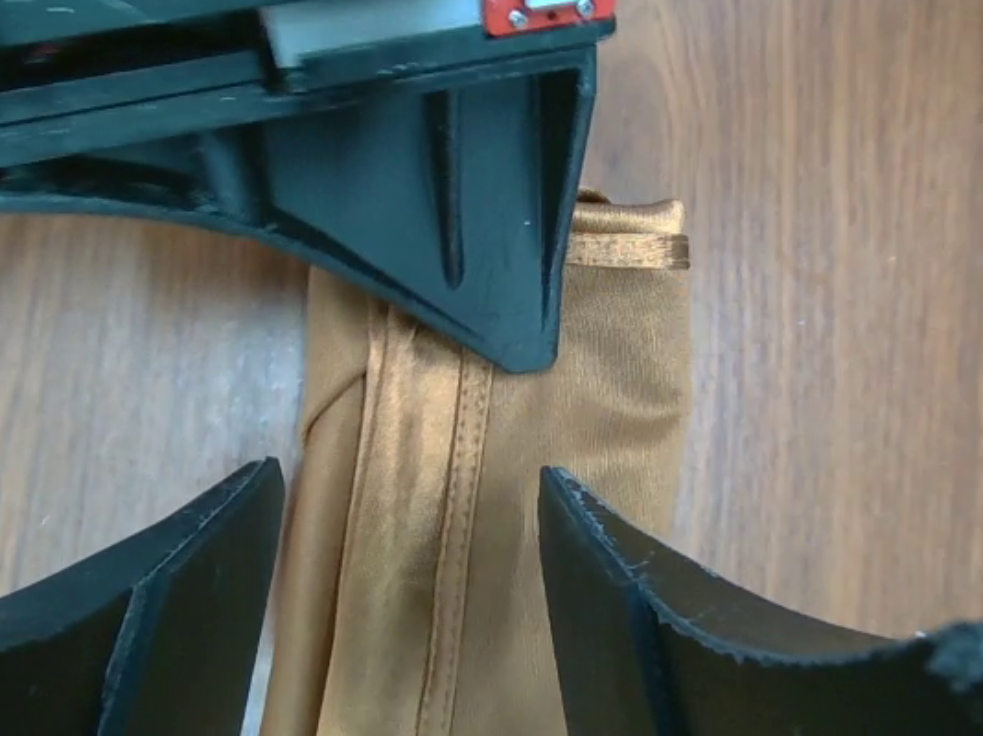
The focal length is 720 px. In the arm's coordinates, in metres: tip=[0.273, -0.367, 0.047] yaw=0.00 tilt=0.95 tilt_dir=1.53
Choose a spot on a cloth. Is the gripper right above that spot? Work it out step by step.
Cloth: pixel (413, 685)
Spot straight below the gripper: (407, 478)
Gap right in the image ≈ 0.002 m
Gap up in the image ≈ -0.048 m
Image right, in the arm's axes = (cos(yaw), sin(yaw)) = (cos(0.00), sin(0.00)) = (1.000, 0.000)
Image up, in the arm's axes = (-sin(yaw), cos(yaw)) = (0.000, 1.000)
Move = gap right × image right + gap up × image up = 0.002 × (1.000, 0.000) + (-0.048) × (0.000, 1.000) = (0.002, -0.048) m
Target = tip + move = (0.273, -0.367) + (0.002, -0.048) = (0.275, -0.415) m
Length of the move = √(0.002² + (-0.048)²) = 0.048 m
Lined up (within 0.02 m)? 0.048 ≥ 0.02, so no
